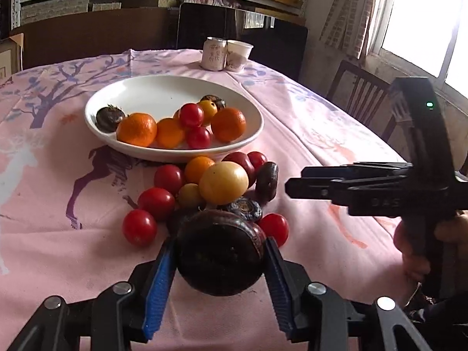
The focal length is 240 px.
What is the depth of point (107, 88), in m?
0.331
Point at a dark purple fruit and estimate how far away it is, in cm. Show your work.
Pixel: (218, 247)
Edge pixels: (177, 254), (262, 251)
Size in the image = √((262 - 177)² + (254 - 251)²) = 85 px
Real size ≈ 4.0 cm
Distance from the camera = focal length × real size / size in the image = 240 × 4.0 / 85 = 11.3 cm
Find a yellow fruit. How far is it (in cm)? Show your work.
Pixel: (222, 184)
Edge pixels: (202, 196), (244, 169)
Size in the image = √((244 - 202)² + (196 - 169)²) = 50 px
Real size ≈ 4.3 cm
Distance from the camera = focal length × real size / size in the image = 240 × 4.3 / 50 = 20.6 cm
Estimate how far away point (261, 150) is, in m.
0.332
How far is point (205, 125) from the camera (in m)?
0.323
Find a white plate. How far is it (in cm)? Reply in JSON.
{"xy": [158, 96], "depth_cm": 39.1}
